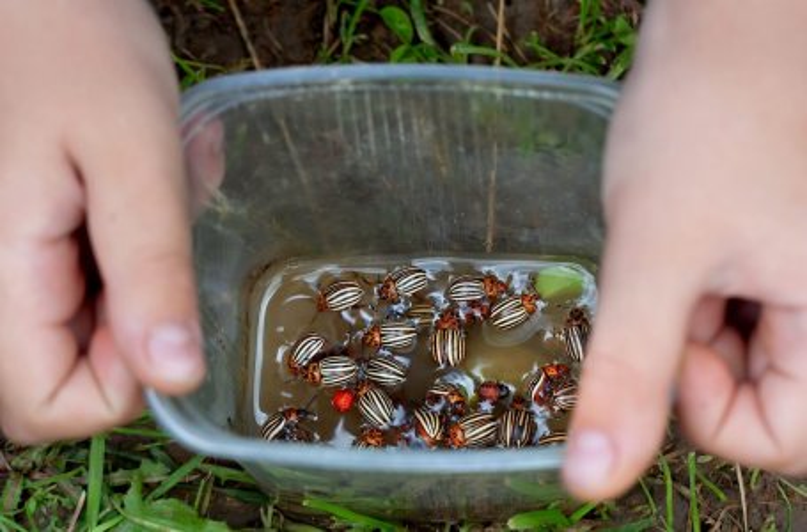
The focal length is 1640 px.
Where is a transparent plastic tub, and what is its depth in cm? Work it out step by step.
Pixel: (378, 204)
Edges: (282, 506), (446, 70)
Size in pixels = sqrt((446 - 282)^2 + (506 - 70)^2) = 466 px
Physical size: about 9.5 cm
Depth = focal length * physical size / size in pixels = 1640 * 9.5 / 466 = 33.4 cm
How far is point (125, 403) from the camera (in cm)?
28.7
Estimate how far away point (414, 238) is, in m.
0.36
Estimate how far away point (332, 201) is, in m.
0.35
